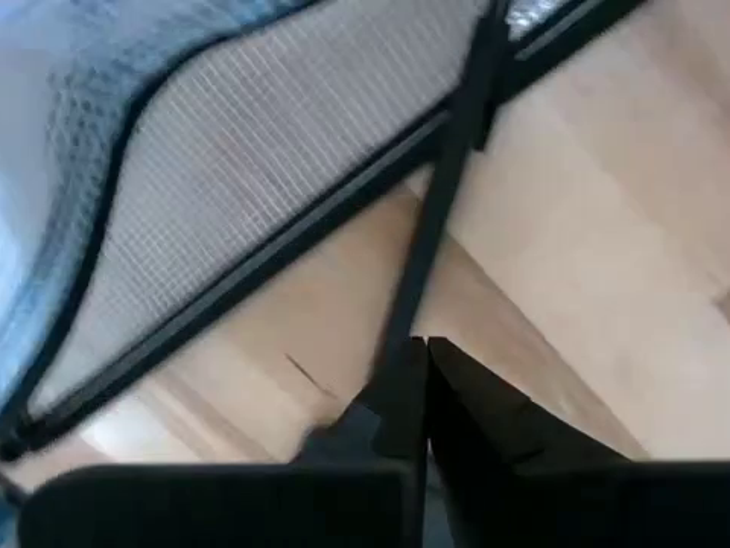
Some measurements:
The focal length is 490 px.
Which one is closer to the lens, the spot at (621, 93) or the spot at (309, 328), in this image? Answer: The spot at (621, 93)
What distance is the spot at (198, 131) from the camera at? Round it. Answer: 6 inches
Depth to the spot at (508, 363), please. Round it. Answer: 7 inches
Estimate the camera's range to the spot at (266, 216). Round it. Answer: 6 inches
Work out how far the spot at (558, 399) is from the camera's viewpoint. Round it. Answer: 7 inches
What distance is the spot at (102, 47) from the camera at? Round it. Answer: 6 inches
